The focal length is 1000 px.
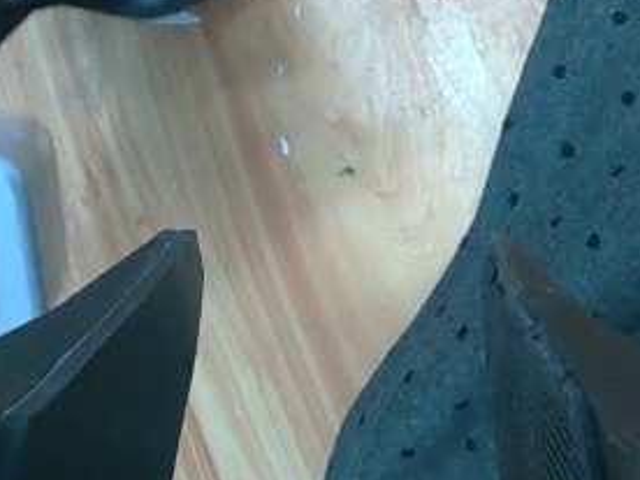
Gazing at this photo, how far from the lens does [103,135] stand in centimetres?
37.6

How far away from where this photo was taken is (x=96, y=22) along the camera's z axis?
37.8cm

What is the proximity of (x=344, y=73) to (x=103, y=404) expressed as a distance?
0.244m

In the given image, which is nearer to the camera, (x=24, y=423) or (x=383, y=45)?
(x=24, y=423)

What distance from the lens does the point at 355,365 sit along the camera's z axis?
329mm

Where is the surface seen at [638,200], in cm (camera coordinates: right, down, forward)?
(8.3, -1.0, 25.7)

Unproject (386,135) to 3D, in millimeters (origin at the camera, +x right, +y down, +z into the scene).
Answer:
(22, -35, 325)

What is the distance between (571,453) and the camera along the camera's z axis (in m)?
0.081

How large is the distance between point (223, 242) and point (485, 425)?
0.372 ft

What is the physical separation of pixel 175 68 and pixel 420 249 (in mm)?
115

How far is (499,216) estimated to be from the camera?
30.2 centimetres

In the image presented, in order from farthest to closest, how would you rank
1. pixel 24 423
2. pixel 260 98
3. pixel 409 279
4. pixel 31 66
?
1. pixel 31 66
2. pixel 260 98
3. pixel 409 279
4. pixel 24 423

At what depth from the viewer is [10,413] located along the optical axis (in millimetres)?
85

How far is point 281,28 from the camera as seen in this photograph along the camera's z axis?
0.343 meters

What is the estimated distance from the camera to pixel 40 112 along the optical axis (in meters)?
0.389

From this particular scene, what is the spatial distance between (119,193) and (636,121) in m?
0.191

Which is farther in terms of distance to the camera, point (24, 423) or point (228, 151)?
point (228, 151)

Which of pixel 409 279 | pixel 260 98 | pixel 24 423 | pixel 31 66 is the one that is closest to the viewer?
pixel 24 423

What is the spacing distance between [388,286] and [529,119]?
0.238 feet

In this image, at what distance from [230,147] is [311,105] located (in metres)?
0.034

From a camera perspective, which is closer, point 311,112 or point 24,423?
point 24,423

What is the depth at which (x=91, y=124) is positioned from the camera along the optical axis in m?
0.378

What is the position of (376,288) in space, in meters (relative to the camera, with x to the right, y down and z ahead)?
(0.019, 0.015, 0.326)
